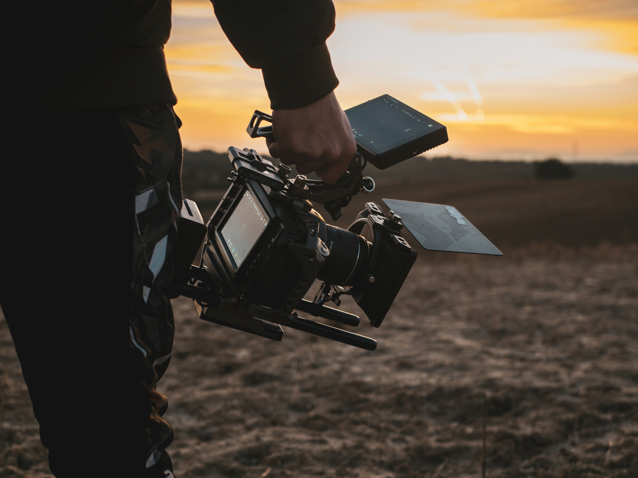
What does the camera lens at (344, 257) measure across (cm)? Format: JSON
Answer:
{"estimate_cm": 8.0}
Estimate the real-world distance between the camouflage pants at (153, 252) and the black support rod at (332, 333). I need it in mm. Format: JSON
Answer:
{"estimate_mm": 334}
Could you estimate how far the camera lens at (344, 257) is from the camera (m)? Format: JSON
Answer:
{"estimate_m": 1.024}
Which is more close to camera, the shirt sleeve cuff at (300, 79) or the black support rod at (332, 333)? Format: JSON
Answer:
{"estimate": "shirt sleeve cuff"}
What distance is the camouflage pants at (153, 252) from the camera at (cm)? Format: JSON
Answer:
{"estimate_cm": 78.6}
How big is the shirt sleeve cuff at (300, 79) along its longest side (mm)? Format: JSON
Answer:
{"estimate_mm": 82}
